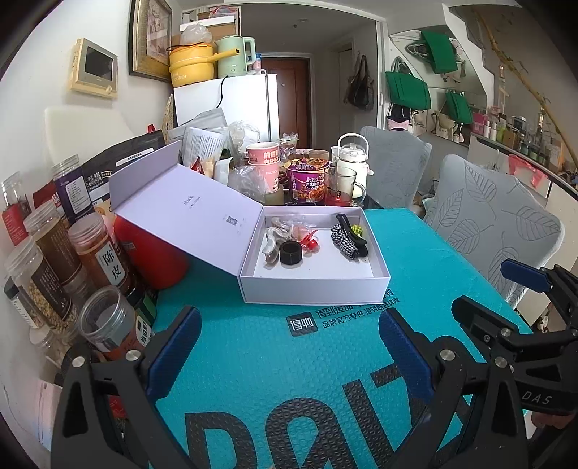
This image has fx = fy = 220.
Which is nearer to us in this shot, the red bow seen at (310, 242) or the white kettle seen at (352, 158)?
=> the red bow
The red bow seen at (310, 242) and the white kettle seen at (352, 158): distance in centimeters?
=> 32.0 cm
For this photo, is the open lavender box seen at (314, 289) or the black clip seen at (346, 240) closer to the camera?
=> the open lavender box
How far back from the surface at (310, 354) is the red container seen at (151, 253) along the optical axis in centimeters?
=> 5.6 cm
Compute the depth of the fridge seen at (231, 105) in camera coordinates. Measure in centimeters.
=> 88.5 cm
